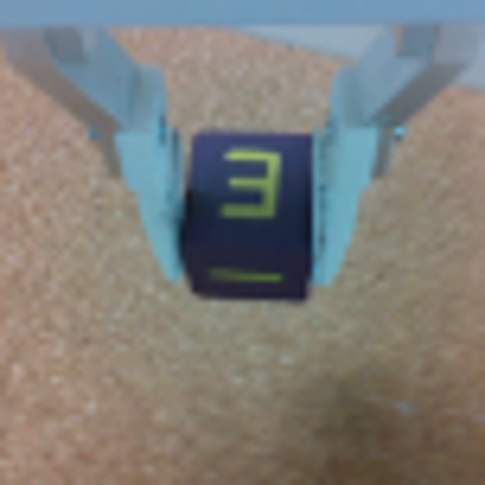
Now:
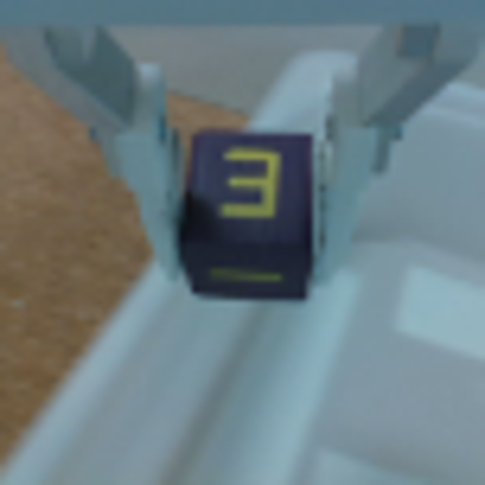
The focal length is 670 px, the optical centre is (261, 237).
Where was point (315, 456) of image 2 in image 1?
out of view
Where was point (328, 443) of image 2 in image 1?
out of view
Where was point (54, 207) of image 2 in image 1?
[384, 259]
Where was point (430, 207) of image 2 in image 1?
out of view
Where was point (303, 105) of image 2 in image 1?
out of view
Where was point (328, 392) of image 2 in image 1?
out of view
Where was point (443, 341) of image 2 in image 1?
out of view
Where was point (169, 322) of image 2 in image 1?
out of view
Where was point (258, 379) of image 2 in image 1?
out of view
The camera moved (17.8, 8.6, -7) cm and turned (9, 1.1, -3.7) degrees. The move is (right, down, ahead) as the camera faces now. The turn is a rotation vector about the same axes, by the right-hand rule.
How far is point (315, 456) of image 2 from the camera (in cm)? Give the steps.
Same point in image 1: out of view, so can't triangulate
Depth by eye ≈ 30.3 cm
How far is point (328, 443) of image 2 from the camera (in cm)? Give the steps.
Same point in image 1: out of view, so can't triangulate
Depth by eye ≈ 30.8 cm
